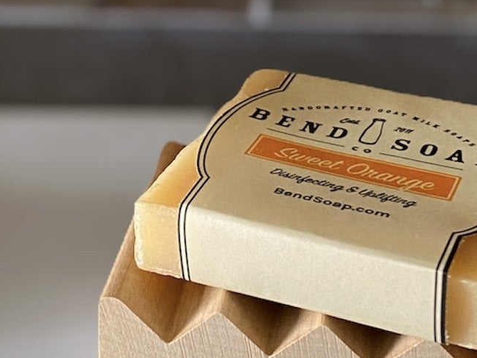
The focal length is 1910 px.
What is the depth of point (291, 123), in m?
0.387
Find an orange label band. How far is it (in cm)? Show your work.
Pixel: (358, 169)
Edges: (252, 144), (456, 190)
Size in pixels = sqrt((456 - 252)^2 + (190 - 144)^2) = 209 px
Actual size ≈ 4.1 cm
Depth = focal length * actual size / size in pixels = 1910 * 4.1 / 209 = 37.5 cm
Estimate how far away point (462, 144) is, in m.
0.378
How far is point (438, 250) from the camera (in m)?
0.356
